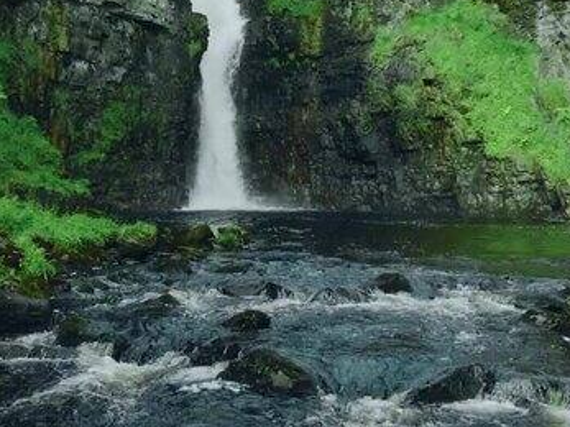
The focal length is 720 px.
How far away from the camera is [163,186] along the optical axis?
39.5 metres

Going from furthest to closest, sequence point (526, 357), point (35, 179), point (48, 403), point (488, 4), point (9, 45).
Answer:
1. point (488, 4)
2. point (9, 45)
3. point (35, 179)
4. point (526, 357)
5. point (48, 403)

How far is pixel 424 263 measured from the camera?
21.6m

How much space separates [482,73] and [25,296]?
93.0 ft

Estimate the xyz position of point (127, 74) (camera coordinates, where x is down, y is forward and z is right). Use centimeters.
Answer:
(-724, 3669, -824)

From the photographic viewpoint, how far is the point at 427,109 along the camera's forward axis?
120 feet

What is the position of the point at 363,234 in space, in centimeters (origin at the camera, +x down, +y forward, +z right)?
(79, 2875, 299)

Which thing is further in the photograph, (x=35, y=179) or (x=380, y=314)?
(x=35, y=179)

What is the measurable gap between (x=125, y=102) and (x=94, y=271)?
64.3 feet

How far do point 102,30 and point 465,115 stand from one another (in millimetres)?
18343

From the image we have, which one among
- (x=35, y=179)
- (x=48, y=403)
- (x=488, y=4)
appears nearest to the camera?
(x=48, y=403)

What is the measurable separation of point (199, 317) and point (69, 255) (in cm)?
639

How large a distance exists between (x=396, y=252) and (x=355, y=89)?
17.9m

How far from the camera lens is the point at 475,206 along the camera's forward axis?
3474cm

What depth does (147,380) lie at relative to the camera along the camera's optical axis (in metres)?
11.4

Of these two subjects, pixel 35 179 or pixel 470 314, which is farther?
pixel 35 179

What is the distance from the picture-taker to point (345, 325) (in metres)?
14.5

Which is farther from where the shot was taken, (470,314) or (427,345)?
(470,314)

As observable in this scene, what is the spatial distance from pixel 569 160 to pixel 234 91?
2005cm

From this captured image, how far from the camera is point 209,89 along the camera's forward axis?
4449 centimetres

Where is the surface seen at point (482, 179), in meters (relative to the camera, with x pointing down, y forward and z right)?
(-1.58, 34.72, 8.98)

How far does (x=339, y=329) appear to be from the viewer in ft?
46.7

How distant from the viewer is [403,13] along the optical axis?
39930mm
